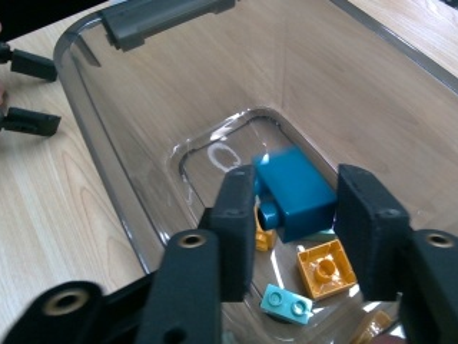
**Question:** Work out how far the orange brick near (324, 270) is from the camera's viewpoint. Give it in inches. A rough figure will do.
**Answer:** 9 in.

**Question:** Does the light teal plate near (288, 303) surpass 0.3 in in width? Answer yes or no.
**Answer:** Yes.

